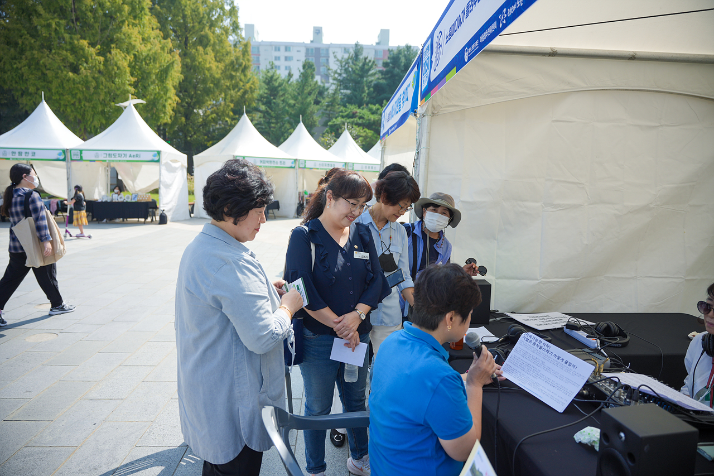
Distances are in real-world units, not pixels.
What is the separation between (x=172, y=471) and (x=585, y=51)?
4366 mm

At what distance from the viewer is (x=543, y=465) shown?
131cm

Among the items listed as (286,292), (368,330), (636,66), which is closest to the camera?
(286,292)

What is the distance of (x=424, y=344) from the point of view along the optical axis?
53.7 inches

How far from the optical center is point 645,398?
1654 mm

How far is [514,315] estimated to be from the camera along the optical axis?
298cm

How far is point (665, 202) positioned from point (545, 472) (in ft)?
11.4

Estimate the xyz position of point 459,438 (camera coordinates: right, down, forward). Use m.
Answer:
(0.33, 0.65, 1.23)

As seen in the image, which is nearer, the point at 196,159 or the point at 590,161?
the point at 590,161

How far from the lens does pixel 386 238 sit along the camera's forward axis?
2.54 m

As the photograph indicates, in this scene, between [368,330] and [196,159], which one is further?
[196,159]

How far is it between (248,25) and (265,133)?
53.2 m

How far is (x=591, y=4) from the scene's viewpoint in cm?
254

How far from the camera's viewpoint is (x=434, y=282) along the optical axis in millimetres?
1433

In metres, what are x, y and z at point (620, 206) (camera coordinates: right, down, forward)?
(2.50, -0.30, 3.60)

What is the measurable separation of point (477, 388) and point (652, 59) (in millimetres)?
3522

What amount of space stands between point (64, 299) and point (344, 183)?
5.36 meters

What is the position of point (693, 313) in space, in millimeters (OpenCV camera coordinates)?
(3417, 770, 3854)

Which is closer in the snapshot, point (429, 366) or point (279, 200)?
point (429, 366)

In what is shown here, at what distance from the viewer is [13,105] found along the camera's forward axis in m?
23.2

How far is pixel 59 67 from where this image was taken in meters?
17.2

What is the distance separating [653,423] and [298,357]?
1509mm

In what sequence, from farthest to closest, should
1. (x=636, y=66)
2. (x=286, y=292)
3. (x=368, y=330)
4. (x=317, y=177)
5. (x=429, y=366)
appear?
(x=317, y=177), (x=636, y=66), (x=368, y=330), (x=286, y=292), (x=429, y=366)
